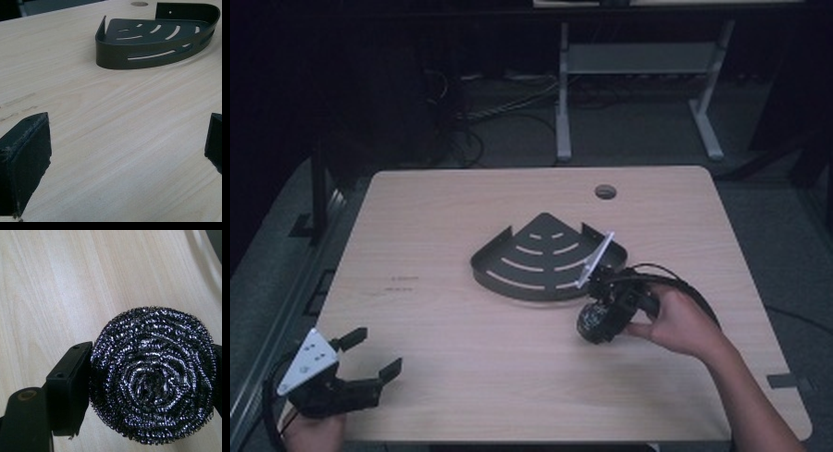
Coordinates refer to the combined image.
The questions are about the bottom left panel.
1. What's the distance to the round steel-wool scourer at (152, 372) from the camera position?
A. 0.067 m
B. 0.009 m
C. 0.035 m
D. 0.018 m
A. 0.067 m
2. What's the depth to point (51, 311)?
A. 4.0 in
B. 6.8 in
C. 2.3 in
B. 6.8 in
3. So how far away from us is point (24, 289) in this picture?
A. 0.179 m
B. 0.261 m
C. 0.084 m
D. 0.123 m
A. 0.179 m
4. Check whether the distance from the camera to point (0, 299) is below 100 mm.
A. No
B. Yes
A. No
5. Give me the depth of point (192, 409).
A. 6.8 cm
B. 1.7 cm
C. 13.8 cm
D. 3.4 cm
A. 6.8 cm
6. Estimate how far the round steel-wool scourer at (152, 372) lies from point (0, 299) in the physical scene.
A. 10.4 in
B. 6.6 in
B. 6.6 in
